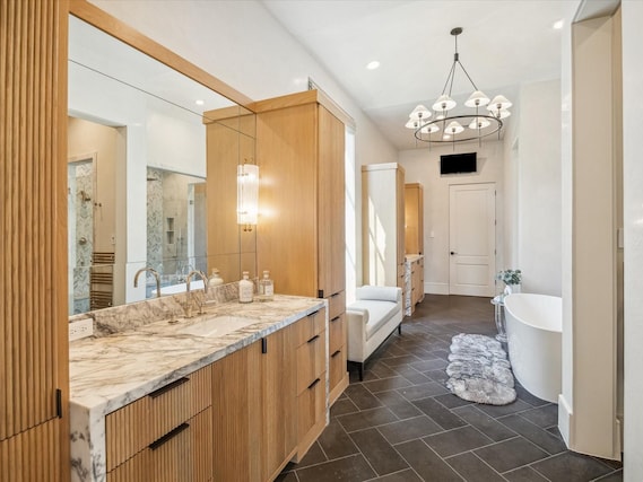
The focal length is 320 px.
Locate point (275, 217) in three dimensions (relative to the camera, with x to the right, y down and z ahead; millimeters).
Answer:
(-364, -186, 2522)

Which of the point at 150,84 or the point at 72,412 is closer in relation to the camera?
the point at 72,412

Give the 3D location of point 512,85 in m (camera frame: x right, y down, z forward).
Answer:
(2.56, -2.10, 4.39)

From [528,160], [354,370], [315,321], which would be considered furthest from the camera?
[528,160]

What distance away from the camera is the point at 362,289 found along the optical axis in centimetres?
440

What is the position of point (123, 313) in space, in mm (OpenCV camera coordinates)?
(-984, 359, 1591)

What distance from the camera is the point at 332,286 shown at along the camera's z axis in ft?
8.59

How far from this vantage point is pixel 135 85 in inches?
67.0

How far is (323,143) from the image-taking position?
96.2 inches

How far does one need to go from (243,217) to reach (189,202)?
0.47 m

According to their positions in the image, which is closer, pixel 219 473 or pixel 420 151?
pixel 219 473

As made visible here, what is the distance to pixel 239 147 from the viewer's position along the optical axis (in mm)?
2449

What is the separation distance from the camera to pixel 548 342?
2.64m

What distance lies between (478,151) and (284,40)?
213 inches

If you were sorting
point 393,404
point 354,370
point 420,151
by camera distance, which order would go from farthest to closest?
point 420,151 → point 354,370 → point 393,404

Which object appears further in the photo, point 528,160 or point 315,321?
point 528,160

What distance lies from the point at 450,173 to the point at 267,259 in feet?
19.2

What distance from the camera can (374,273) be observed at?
4.95 meters

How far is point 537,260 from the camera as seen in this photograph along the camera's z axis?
4.39 m

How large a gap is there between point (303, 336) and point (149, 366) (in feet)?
3.33

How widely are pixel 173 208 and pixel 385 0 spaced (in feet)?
8.06

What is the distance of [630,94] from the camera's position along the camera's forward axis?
1114 mm

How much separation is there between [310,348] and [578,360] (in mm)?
1688
